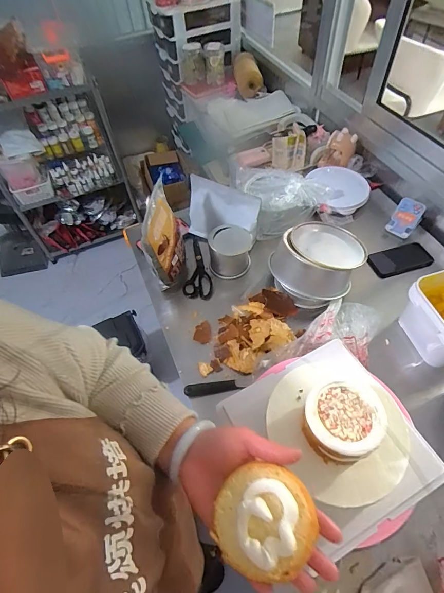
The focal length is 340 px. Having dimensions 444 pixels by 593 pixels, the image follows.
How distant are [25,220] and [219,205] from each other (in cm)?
143.1

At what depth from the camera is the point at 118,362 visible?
1.513ft

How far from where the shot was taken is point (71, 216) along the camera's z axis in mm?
1856

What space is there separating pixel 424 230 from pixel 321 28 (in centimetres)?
71.7

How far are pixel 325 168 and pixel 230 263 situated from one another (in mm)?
493

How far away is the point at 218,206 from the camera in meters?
0.91

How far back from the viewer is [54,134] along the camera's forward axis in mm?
1683

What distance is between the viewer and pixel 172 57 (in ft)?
5.32

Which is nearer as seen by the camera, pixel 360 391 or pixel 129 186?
pixel 360 391

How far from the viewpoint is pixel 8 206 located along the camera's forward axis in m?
1.83

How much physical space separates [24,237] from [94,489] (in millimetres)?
1955

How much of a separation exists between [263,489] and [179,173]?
1.55 metres

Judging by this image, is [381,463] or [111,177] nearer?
[381,463]

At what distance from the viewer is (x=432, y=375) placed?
77.5 cm

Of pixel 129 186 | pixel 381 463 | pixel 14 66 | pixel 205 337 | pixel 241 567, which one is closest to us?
pixel 241 567

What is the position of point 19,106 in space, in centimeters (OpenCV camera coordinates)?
(-92.1, -86.5, 156.3)

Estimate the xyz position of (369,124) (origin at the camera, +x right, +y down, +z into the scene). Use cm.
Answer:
(46.7, -54.1, 108.3)

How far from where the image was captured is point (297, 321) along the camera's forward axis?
0.85m

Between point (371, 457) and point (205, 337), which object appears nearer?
point (371, 457)

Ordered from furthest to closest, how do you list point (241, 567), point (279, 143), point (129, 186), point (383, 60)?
point (129, 186) > point (279, 143) > point (383, 60) > point (241, 567)

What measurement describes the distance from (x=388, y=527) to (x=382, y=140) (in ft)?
3.40

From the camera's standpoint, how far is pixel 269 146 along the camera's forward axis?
1.26 meters

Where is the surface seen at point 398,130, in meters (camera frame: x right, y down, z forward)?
(0.524, -0.492, 1.019)
